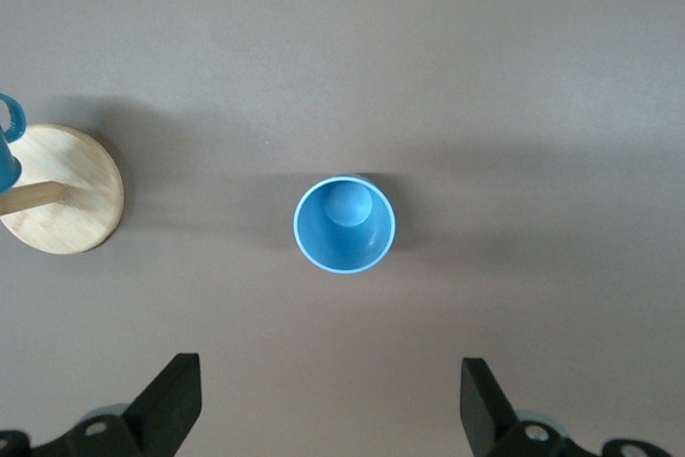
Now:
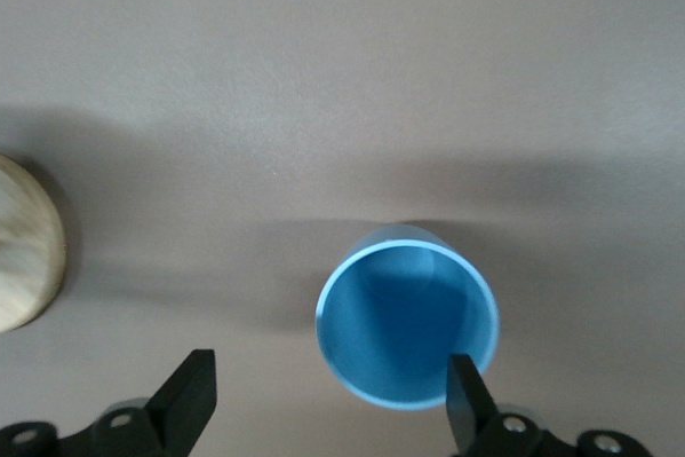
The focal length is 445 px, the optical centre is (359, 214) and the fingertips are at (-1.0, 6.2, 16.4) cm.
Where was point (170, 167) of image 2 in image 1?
[196, 138]
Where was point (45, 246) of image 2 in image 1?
[111, 192]
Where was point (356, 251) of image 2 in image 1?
[316, 183]
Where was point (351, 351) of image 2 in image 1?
[316, 245]
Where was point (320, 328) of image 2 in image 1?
[297, 231]
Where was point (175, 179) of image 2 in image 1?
[199, 146]
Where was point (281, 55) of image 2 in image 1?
[270, 63]
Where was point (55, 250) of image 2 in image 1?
[118, 194]
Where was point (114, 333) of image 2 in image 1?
[158, 252]
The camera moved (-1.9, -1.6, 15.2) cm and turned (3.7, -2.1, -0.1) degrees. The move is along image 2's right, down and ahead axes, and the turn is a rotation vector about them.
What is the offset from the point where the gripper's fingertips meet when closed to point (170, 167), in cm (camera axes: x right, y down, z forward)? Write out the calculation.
Match in image 1: (196, 138)
Lens distortion: small
Without the rotation = (196, 138) rotated by (-3.7, 2.1, 0.1) degrees = (216, 168)
Shift in x = 216 − 170 = 46 px
Pixels from centre = 216 − 359 = -143 px
Depth = (focal length × move right − pixels from centre × move ahead) ÷ shift = (445 × (-1.9) − (-143) × 15.2) ÷ 46 = (-845.5 − (-2173.6)) ÷ 46 = 1328.1 ÷ 46 = 28.9 cm
Right of the camera = (x − centre x) × depth ÷ focal length = (170 − 359) × 28.9 ÷ 445 = -12.3 cm
Down from the camera = (y − centre y) × depth ÷ focal length = (167 − 214) × 28.9 ÷ 445 = -3.1 cm
Offset = (right, down, depth) − fingertips = (-12.3, -3.1, 28.9) − (-1.0, 6.2, 16.4) = (-11.3, -9.3, 12.5) cm
If I closed now, would that point be between the fingertips? no
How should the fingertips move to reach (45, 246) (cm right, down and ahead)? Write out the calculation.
Match in image 1: (111, 192)
Lens distortion: small
Without the rotation = (111, 192) rotated by (-3.7, 2.1, 0.1) degrees = (132, 220)
Shift in x = 132 − 45 = 87 px
Pixels from centre = 132 − 359 = -227 px
Depth = (focal length × move right − pixels from centre × move ahead) ÷ shift = (445 × (-1.9) − (-227) × 15.2) ÷ 87 = (-845.5 − (-3450.4)) ÷ 87 = 2604.9 ÷ 87 = 29.9 cm
Right of the camera ≈ -21.4 cm
Down from the camera ≈ 2.2 cm
Offset = (right, down, depth) − fingertips = (-21.4, 2.2, 29.9) − (-1.0, 6.2, 16.4) = (-20.4, -4.0, 13.5) cm
If I closed now, would that point be between the fingertips? no
